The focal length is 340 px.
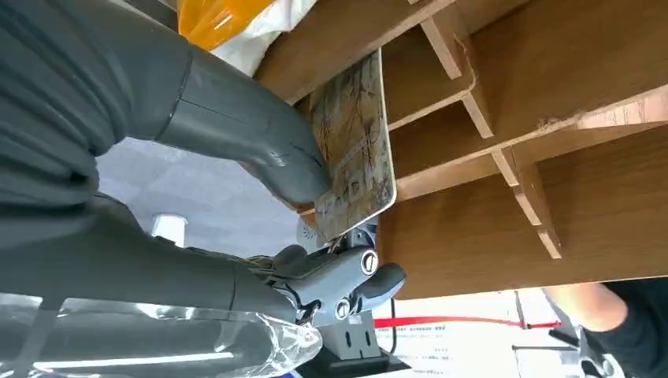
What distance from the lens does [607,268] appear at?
15.6 centimetres

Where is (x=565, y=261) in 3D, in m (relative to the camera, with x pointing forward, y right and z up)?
(0.168, 0.115, -0.035)

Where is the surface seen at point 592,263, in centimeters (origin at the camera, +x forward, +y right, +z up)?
(16.0, 12.2, -3.4)

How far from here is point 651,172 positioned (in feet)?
0.515

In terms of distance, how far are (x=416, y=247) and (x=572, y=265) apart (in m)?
0.088

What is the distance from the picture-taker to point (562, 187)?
0.589ft

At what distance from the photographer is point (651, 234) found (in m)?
0.149

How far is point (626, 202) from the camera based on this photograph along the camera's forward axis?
159 mm

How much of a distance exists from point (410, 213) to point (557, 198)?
0.089 metres

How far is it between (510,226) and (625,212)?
51 mm

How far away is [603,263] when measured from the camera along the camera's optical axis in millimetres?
157

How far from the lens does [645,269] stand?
0.481 feet

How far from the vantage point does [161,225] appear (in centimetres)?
275.5

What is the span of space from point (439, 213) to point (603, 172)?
0.293 ft
